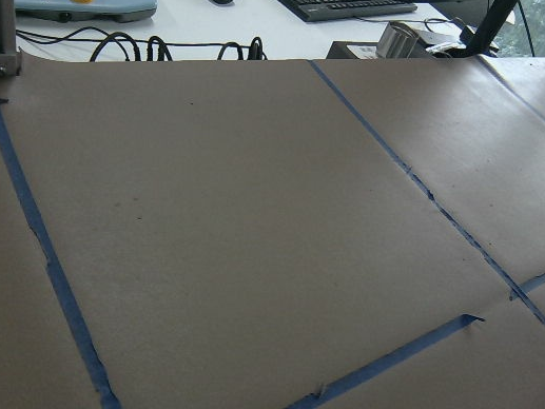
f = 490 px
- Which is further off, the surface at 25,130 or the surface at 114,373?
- The surface at 25,130.
